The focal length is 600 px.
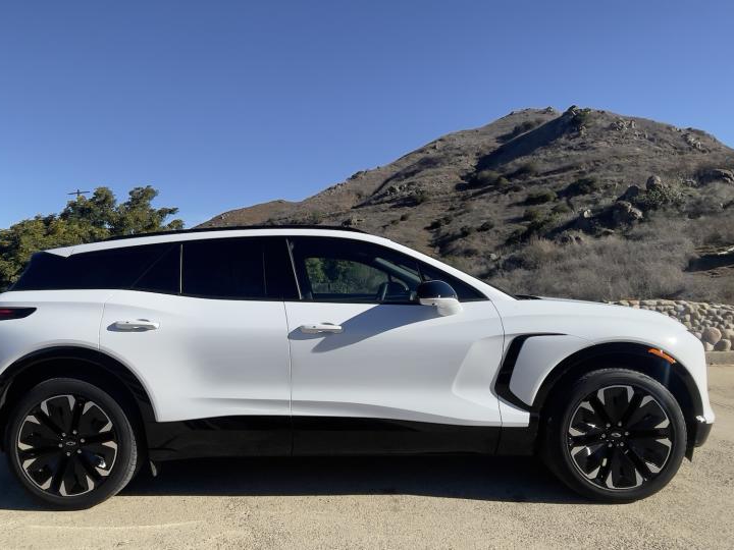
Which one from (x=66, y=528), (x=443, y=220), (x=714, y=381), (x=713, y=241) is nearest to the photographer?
(x=66, y=528)

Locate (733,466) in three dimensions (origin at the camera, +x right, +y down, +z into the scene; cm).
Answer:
(256, 135, 447)

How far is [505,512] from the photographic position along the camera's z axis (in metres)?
3.61

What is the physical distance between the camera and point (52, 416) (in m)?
3.49

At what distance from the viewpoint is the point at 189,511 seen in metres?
3.57

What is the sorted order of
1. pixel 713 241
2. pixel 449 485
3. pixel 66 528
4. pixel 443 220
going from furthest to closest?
pixel 443 220
pixel 713 241
pixel 449 485
pixel 66 528

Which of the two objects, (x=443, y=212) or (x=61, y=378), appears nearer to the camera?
(x=61, y=378)

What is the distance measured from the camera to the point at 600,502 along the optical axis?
3766 millimetres

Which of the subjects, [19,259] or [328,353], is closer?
[328,353]

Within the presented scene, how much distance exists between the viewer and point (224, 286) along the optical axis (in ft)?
12.4

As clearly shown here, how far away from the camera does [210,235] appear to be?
3.94m

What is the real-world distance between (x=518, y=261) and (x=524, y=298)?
19.9 metres

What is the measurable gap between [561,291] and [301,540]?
13895mm

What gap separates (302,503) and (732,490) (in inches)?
107

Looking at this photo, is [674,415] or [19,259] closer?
[674,415]

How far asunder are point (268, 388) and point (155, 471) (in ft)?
3.09

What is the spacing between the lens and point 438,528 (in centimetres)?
340

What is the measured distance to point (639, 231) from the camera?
23695 mm

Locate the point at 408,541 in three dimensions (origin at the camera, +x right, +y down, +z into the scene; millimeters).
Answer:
(214, 1405, 3216)

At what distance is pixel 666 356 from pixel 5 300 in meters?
4.07

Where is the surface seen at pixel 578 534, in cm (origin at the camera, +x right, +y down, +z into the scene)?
(113, 139, 335)

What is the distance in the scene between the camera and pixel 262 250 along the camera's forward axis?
3.90m

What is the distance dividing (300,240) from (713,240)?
2048cm
